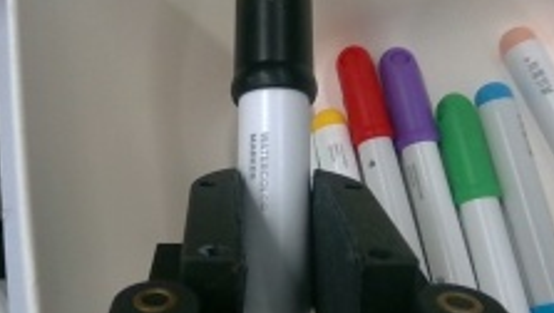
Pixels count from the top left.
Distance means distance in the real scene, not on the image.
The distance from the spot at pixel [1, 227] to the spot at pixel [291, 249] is 54.0 cm.
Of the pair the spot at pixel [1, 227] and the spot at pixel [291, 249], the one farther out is the spot at pixel [1, 227].
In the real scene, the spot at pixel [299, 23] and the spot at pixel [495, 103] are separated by 13.7 cm, point to point.
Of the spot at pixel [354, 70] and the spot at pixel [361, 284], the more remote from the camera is the spot at pixel [354, 70].
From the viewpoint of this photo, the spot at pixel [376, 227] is 8.2 cm away.
